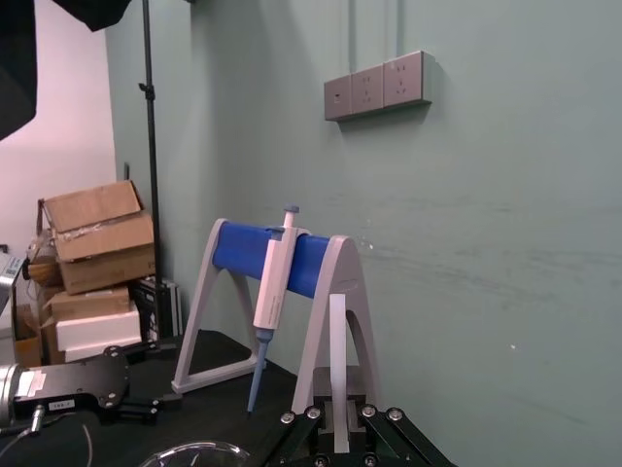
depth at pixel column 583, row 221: 22 inches
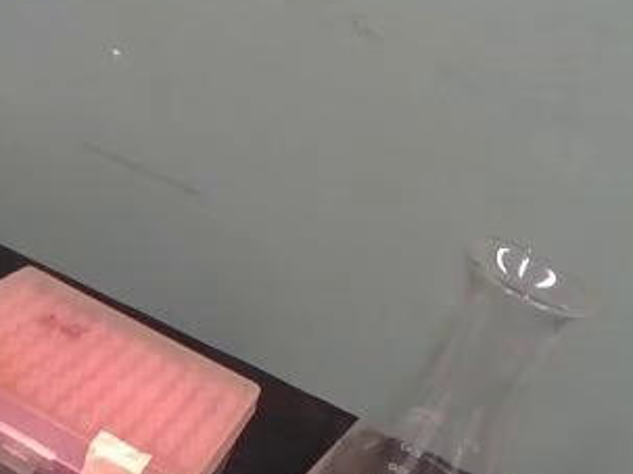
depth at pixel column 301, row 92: 26 inches
